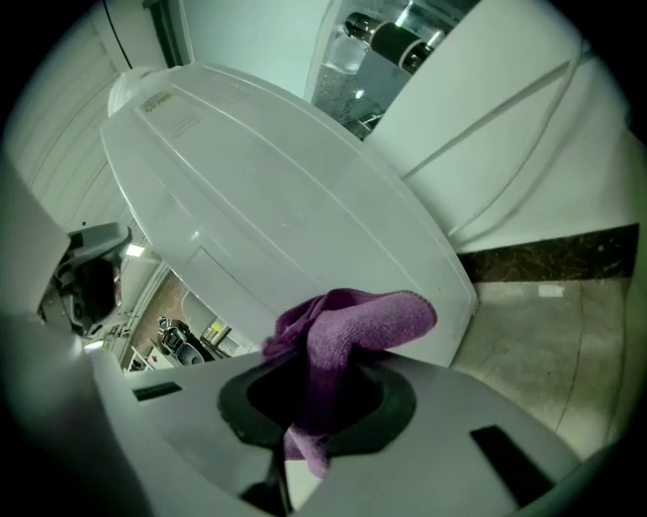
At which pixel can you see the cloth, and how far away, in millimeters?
[348,328], 79 millimeters

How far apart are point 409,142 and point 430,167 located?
0.050 meters

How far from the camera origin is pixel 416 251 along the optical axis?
21.1cm

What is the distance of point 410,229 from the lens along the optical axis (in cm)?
20.5

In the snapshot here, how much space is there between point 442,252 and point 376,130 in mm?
235

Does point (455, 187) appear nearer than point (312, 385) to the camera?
No

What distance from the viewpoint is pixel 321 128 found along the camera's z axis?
0.167 metres

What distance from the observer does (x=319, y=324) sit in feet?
0.296

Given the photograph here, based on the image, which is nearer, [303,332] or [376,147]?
[303,332]

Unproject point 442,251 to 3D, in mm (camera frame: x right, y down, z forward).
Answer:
(200, -19, 217)

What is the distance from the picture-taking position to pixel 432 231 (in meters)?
0.209

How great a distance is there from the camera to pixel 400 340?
75 mm

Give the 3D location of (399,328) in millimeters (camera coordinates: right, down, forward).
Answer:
(43, 36, 76)

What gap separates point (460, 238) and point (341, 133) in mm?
281

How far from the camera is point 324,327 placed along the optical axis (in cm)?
8.7

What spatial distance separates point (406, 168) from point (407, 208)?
9.0cm

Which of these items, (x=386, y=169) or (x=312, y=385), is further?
(x=386, y=169)

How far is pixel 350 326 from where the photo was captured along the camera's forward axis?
8.0cm
